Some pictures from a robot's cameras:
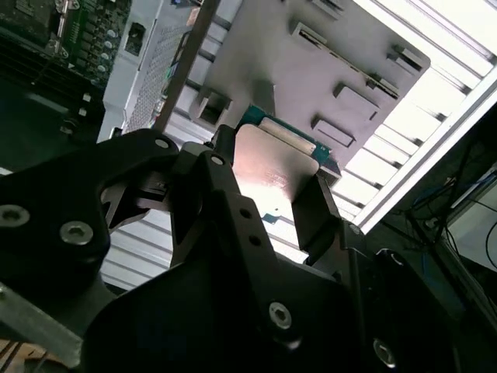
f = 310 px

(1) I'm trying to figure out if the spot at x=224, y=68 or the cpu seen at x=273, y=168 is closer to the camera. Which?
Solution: cpu seen at x=273, y=168
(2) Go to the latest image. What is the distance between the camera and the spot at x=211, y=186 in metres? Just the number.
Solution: 0.094
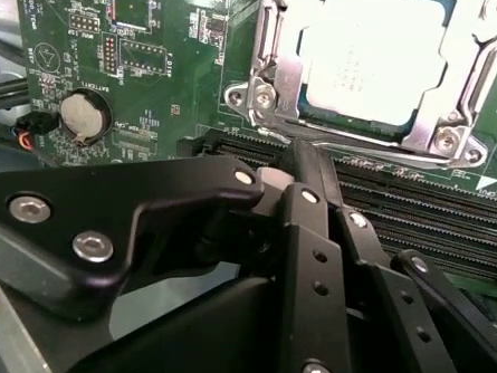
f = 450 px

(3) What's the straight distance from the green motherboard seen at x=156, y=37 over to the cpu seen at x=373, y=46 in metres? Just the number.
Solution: 0.083
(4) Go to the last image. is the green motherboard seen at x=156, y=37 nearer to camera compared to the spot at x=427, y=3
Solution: No.
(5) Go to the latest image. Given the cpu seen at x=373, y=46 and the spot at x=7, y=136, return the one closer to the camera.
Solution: cpu seen at x=373, y=46
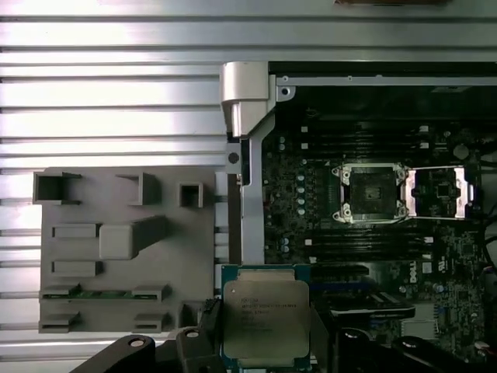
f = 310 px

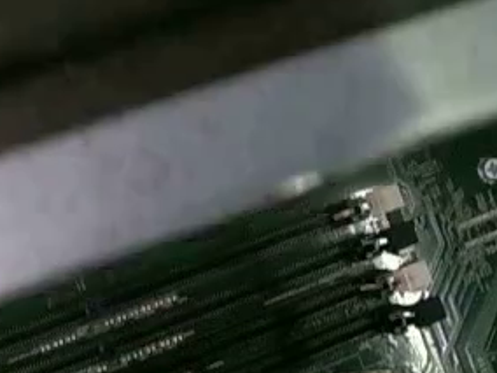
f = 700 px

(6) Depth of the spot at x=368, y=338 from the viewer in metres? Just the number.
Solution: 0.187
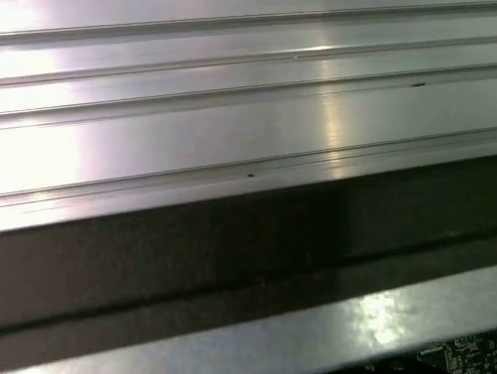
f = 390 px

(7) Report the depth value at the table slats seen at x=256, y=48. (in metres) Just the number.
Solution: 0.211
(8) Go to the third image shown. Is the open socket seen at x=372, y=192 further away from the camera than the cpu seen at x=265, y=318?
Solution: Yes.
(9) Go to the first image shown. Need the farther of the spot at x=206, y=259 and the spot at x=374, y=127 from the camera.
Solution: spot at x=374, y=127
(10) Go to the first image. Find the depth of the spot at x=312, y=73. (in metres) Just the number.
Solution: 0.361
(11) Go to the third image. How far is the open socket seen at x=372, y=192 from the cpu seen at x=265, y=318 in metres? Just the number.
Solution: 0.280
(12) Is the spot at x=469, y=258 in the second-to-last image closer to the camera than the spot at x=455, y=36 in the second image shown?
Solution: No.
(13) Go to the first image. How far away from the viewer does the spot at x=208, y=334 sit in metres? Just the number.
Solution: 0.061
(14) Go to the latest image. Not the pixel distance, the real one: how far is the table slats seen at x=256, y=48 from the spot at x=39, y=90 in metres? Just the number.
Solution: 0.112
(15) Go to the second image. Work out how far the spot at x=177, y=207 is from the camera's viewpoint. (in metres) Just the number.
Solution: 0.094
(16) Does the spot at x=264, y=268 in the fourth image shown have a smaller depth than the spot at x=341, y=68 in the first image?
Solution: Yes.
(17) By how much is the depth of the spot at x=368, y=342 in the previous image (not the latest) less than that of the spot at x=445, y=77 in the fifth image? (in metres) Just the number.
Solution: 0.034
